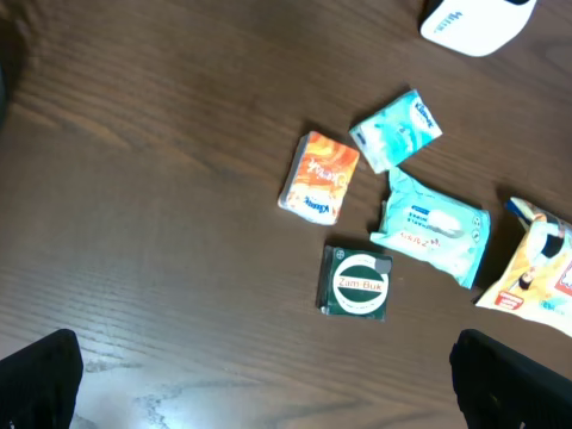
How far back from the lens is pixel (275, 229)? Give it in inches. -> 14.5 in.
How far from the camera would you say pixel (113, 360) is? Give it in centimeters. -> 32.6 cm.
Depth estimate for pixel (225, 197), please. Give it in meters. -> 0.357 m.
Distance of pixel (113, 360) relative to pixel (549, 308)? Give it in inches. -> 16.7 in.
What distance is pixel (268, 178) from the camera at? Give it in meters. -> 0.369 m.
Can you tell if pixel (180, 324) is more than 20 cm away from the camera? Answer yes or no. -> Yes.
